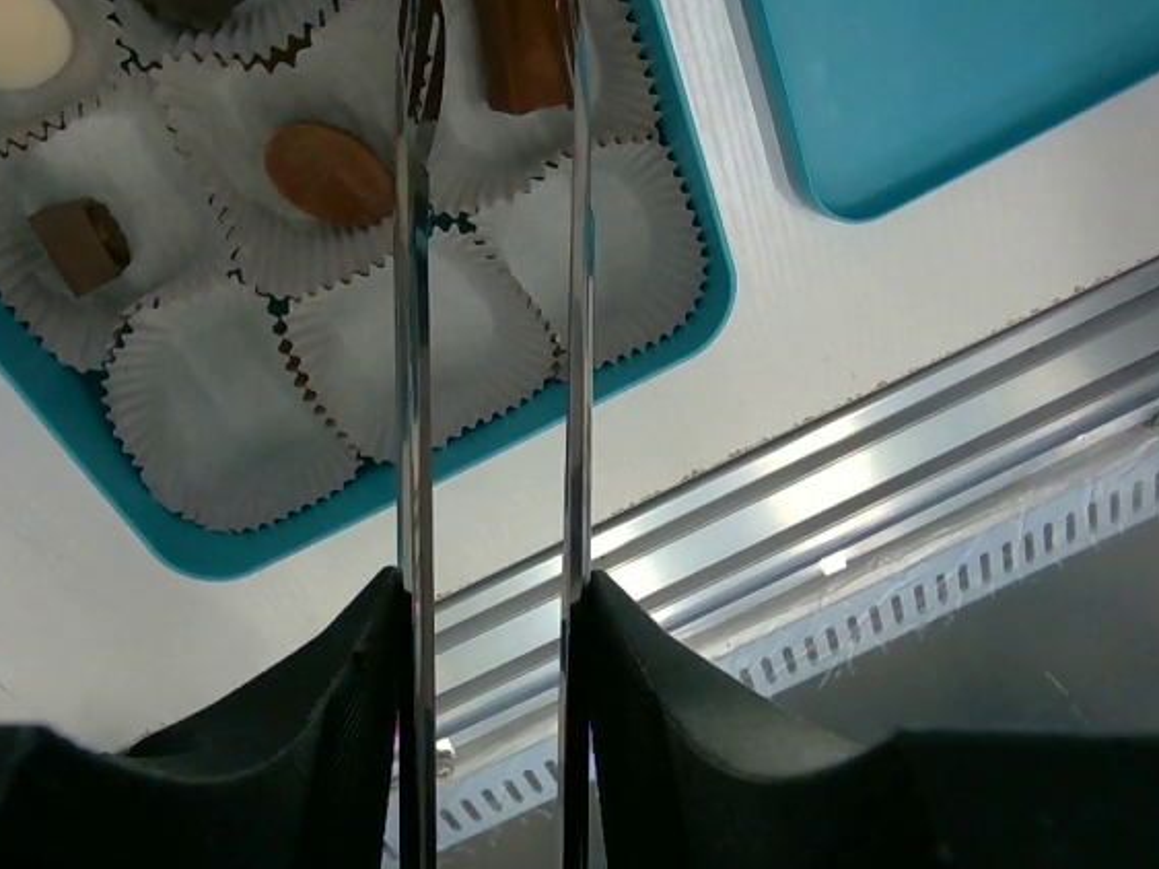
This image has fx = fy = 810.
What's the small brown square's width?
0.020 m
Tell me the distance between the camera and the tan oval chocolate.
0.226 m
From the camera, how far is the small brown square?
0.219 m
